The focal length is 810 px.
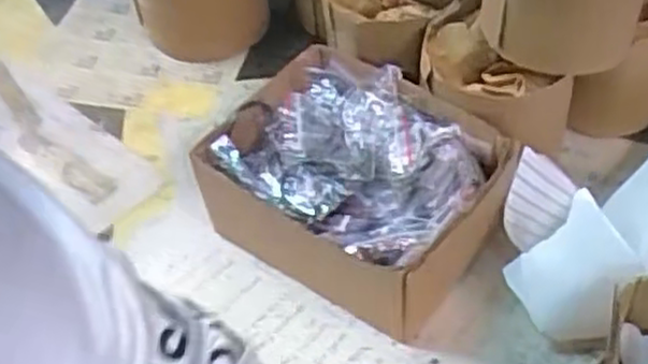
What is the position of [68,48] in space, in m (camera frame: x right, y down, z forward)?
(-0.233, -0.123, 0.801)

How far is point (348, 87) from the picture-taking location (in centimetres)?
61.3

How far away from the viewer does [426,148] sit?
1.877 ft

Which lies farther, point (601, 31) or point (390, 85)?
point (390, 85)

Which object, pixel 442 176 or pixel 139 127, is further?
pixel 139 127

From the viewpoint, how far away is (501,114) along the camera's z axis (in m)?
0.575

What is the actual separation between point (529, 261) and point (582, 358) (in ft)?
0.265

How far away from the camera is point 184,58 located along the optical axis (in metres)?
0.816

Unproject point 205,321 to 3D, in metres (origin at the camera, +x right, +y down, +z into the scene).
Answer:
(-0.045, 0.055, 0.329)

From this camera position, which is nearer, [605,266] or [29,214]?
[29,214]

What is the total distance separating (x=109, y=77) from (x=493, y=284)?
41.5cm

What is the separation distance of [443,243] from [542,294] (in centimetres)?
8.2

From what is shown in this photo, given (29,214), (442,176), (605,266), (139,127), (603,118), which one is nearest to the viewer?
(29,214)

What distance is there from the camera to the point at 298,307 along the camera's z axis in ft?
1.936

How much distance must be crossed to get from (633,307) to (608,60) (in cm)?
18.2

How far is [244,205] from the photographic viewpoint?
0.573 meters

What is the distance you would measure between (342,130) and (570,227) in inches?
7.09

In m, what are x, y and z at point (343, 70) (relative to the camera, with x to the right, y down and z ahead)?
(0.016, -0.085, 0.622)

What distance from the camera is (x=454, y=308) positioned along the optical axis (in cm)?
57.2

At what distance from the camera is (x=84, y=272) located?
10.57 inches

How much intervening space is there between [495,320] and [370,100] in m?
0.187

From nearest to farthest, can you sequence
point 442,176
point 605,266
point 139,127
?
1. point 605,266
2. point 442,176
3. point 139,127

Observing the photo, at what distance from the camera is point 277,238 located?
1.894 feet
